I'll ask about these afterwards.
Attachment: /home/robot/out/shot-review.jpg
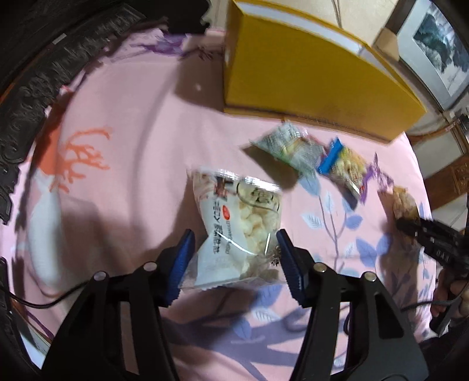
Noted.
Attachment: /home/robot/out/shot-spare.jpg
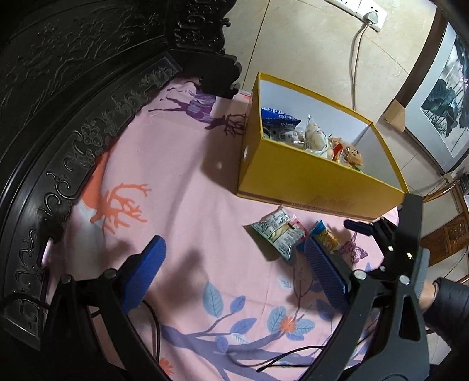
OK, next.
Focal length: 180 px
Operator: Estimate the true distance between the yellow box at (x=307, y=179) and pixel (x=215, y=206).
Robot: 13.6cm
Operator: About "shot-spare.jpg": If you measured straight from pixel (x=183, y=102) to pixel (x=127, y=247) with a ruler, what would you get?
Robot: 33.9cm
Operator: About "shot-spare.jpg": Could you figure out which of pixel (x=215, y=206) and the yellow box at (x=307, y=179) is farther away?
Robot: pixel (x=215, y=206)
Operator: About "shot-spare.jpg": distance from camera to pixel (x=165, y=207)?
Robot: 24.2cm
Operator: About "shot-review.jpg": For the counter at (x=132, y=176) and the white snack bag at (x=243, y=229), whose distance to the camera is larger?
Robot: the counter
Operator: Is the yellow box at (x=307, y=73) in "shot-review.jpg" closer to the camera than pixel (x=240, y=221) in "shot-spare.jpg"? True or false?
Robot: true
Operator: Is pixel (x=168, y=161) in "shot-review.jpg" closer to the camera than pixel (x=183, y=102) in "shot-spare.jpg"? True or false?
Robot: true
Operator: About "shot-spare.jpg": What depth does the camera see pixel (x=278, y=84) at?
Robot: 32.6cm
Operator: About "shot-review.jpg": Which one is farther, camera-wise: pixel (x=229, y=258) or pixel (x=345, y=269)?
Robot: pixel (x=345, y=269)
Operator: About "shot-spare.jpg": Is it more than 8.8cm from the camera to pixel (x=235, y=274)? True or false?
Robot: true
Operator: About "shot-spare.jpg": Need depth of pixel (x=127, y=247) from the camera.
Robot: 18.7cm
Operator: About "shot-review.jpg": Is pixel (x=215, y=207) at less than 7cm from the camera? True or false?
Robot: false
